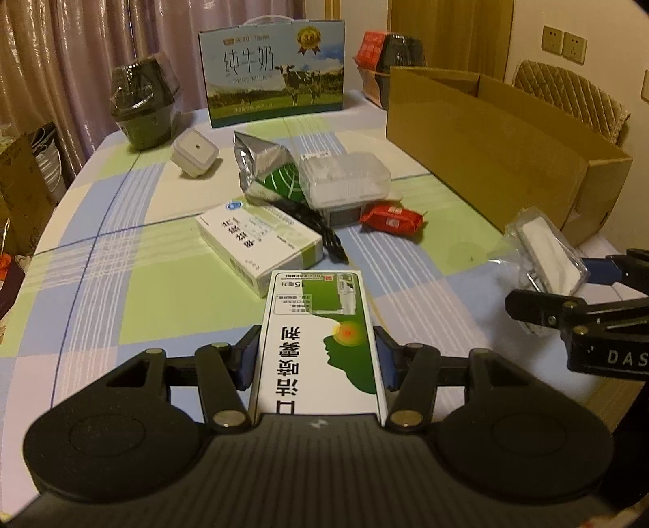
**Question:** How far apart, point to point, are the small red wrapped packet seen at [392, 219] and the cow seen at [304, 83], in millimeters?
**Answer:** 392 mm

**Question:** Would you say the open brown cardboard box seen at [499, 159] sits under 520 mm away from the camera? Return a boolean.
**Answer:** True

**Question:** How much larger is the depth of the cow seen at [304, 83] than that of the rounded white plastic case seen at [195, 152], in millimeters?
**Answer:** 143 mm farther.

**Question:** Can you tell if the crumpled silver foil pouch seen at [264, 167] is closer to the camera than the worktop seen at [122, 317]? Return a boolean.
**Answer:** False

**Question:** I want to know how far the flat white-and-green medicine box seen at [260, 244] is from the camera. In millimeters, please.
**Answer:** It's roughly 259 mm from the lens.

**Question:** Between the small red wrapped packet seen at [392, 219] and the spot at pixel [215, 98], which is nearer the lens?
**Answer:** The small red wrapped packet seen at [392, 219] is nearer.

**Question:** If I'm looking through this camera, how far away is the spot at pixel [142, 44], in millimeters?
**Answer:** Maybe 936 mm.

**Question:** does the spot at pixel [294, 139] exceed 700 mm in distance from the camera
Return a boolean.
**Answer:** False

